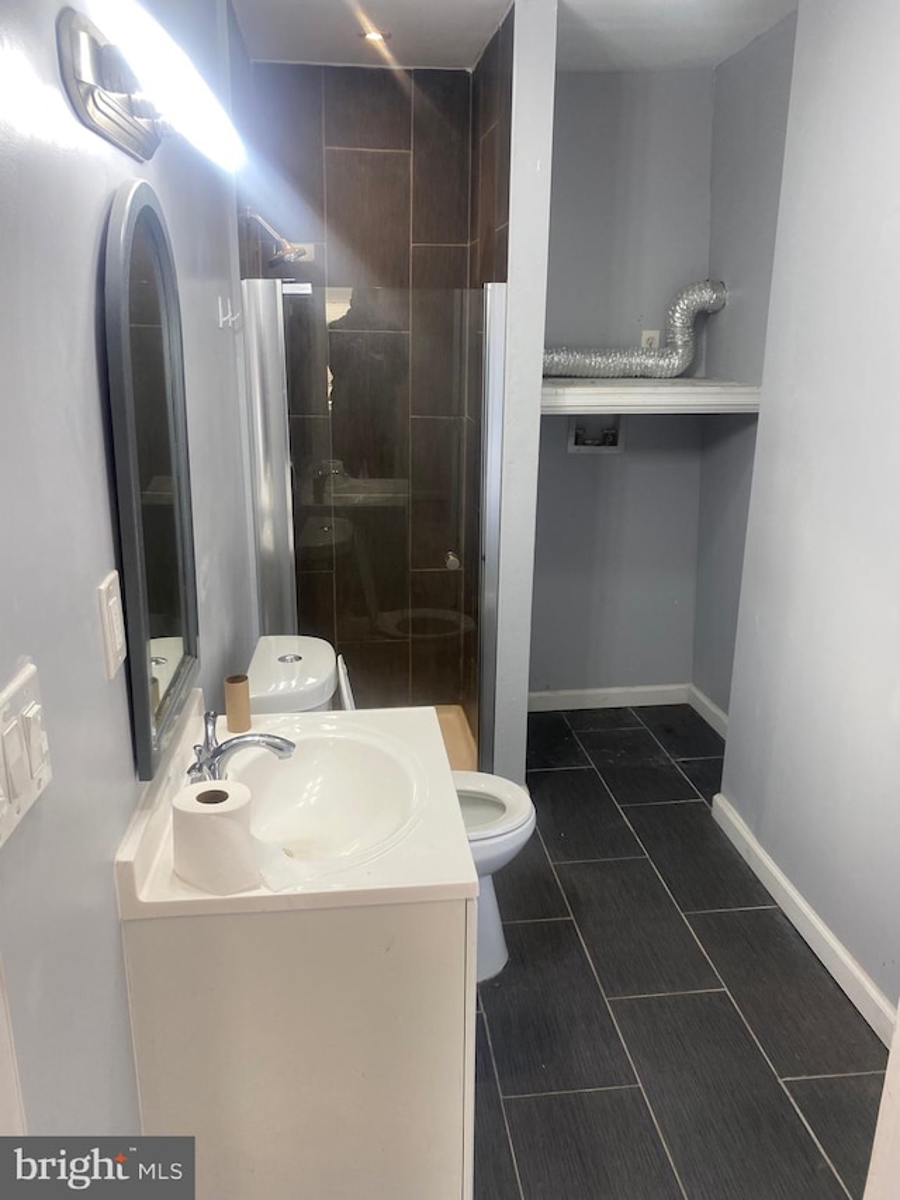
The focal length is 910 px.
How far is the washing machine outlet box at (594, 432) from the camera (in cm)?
353.5
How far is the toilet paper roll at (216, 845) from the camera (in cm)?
127.3
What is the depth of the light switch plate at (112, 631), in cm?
116.6
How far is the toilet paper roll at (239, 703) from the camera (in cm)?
178.6
